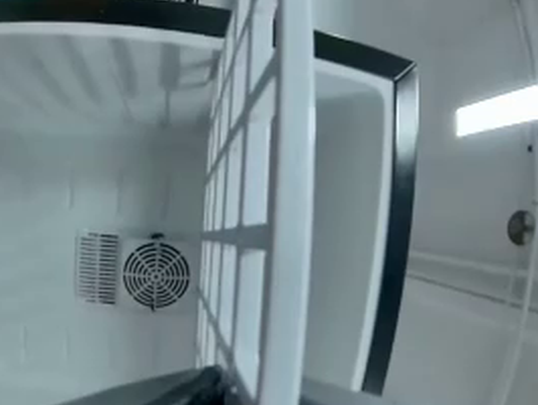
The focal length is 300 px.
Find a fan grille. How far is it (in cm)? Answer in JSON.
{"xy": [132, 272], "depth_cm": 35.1}
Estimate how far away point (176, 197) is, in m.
0.361
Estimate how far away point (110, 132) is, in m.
0.338
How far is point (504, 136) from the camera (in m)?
2.005
